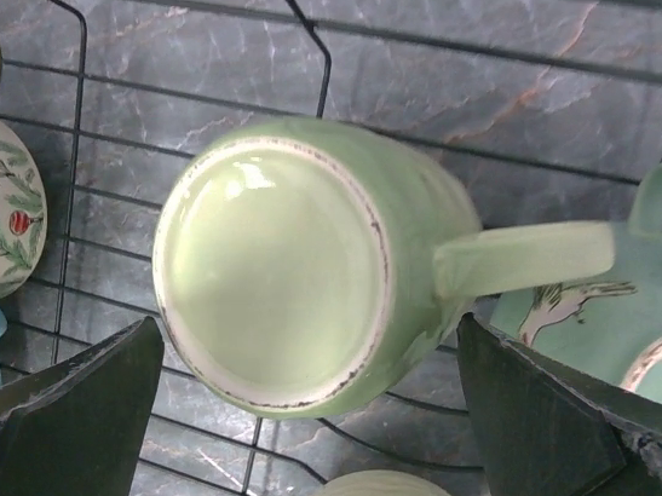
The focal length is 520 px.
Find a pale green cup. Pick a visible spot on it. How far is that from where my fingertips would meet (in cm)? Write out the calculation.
Where the fingertips would meet: at (307, 330), depth ~ 15.0 cm
Pale green cup: at (328, 260), depth ~ 12.4 cm
Ahead = object depth - fingertip depth = 12.4 - 15.0 = -2.6 cm
Right of the fingertips ~ 0.5 cm
Down from the fingertips ~ -1.9 cm
Total distance = sqrt(ahead**2 + right**2 + down**2) = sqrt((-2.6)**2 + 0.5**2 + (-1.9)**2) = 3.3 cm
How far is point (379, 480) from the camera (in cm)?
22.7
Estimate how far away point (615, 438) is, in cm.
7.2
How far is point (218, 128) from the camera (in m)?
0.255
